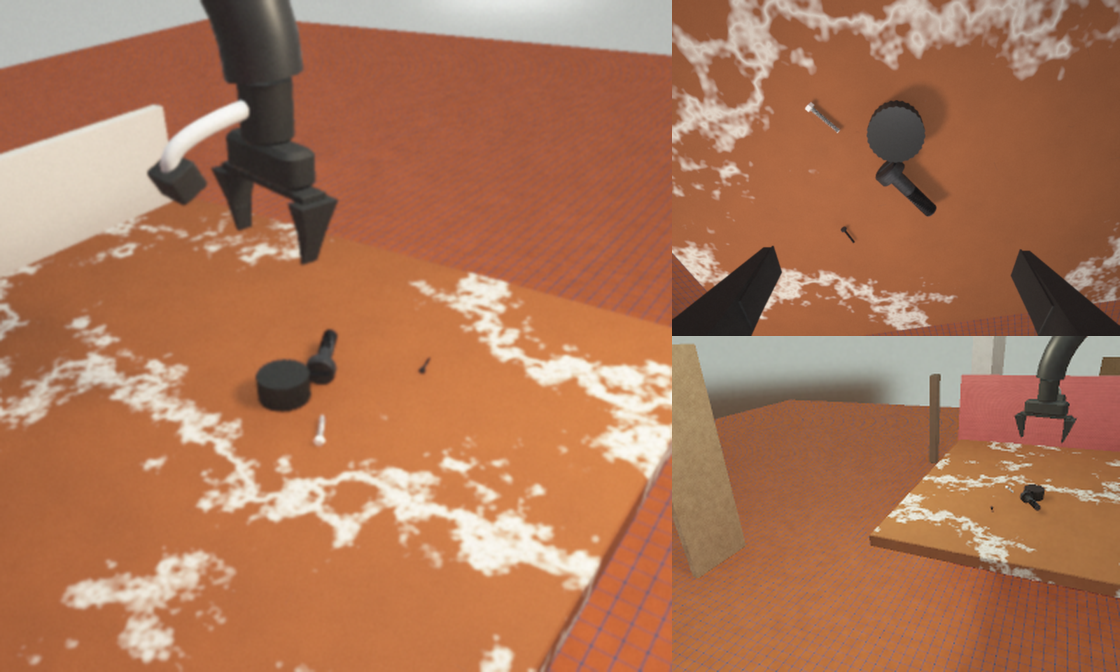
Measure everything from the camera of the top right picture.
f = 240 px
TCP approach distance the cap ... 13.2 cm
